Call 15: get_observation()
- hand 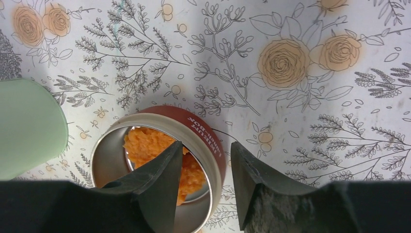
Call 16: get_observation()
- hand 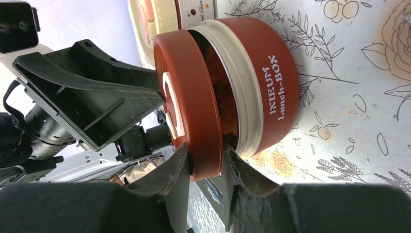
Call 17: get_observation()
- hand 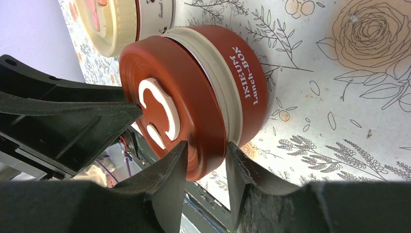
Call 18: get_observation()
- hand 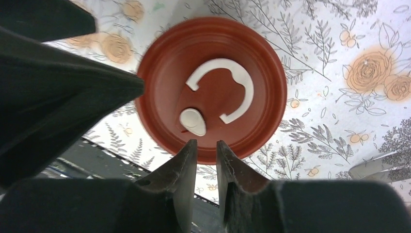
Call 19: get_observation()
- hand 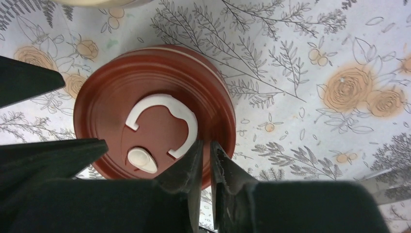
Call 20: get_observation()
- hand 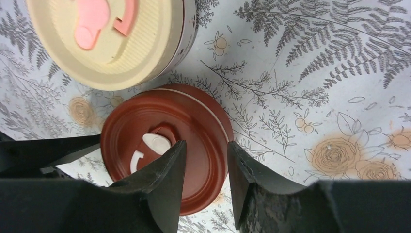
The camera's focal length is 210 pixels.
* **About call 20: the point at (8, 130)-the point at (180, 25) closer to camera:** the point at (180, 25)
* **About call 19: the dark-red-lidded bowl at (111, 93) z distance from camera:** 13.4 cm
